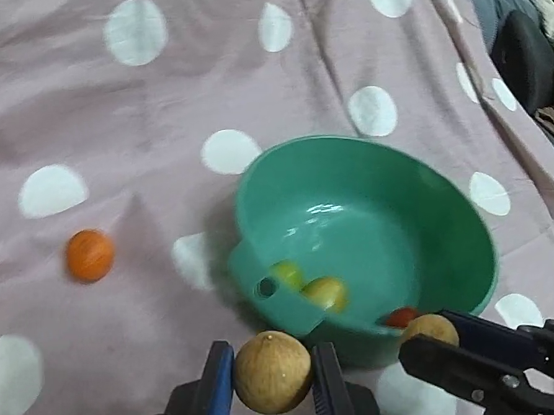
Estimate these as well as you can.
After turning the printed photo 180 degrees, which side of the large orange near column 91, row 249 is the yellow fruit near column 274, row 361 on, right or left?
a) right
b) left
b
If this scene were split into depth-ordered layers for compositing, would the layer for the large orange near column 91, row 249 sit above the layer for the yellow fruit near column 274, row 361?
a) no
b) yes
a
Counting sideways only, which of the yellow fruit near column 274, row 361 or the large orange near column 91, row 249 sits farther from the left side of the frame?
a) the yellow fruit
b) the large orange
a
Considering only the yellow fruit near column 274, row 361 and the large orange near column 91, row 249, is the large orange near column 91, row 249 in the background or the foreground?
a) the foreground
b) the background
b
For someone facing the lens head-on, which arm, left or right, could reach the pink spotted cloth near column 84, row 44 without crossing their body?
a) left
b) right
b
